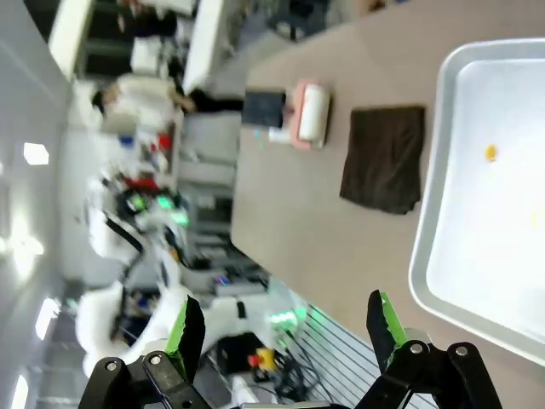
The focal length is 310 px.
the spot at x=206, y=206 depth value - 2.43 m
the spot at x=507, y=60 depth from viewpoint - 0.28 m
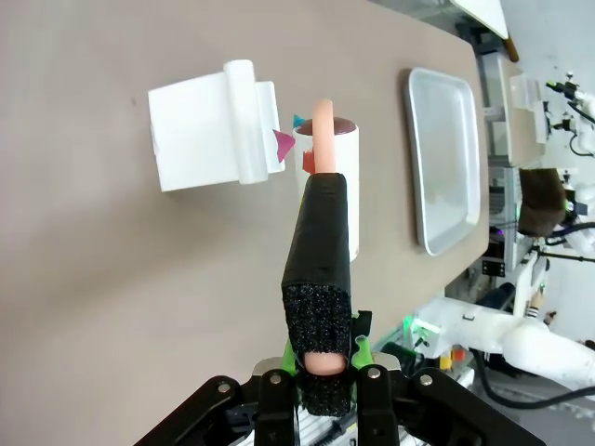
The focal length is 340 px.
the spot at x=146, y=121 depth value - 0.30 m
the spot at x=582, y=225 depth from viewpoint - 0.63 m
